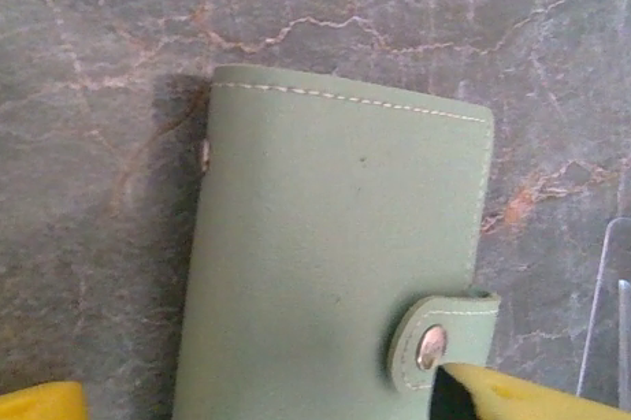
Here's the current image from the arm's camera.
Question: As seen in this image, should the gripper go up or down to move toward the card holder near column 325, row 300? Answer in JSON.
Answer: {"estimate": "up"}

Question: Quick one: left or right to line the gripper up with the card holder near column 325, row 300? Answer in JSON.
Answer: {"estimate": "right"}

